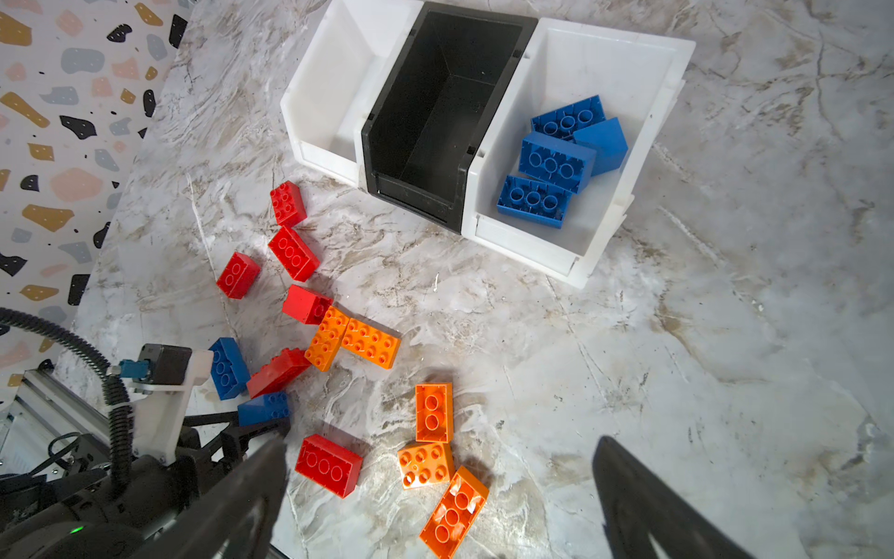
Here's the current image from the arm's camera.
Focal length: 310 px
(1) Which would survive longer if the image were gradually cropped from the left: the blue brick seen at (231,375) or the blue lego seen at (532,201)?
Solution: the blue lego
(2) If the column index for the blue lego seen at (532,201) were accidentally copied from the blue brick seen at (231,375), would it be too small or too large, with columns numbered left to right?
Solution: too small
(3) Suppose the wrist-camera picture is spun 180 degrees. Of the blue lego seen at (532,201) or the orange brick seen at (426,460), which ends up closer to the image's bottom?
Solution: the blue lego
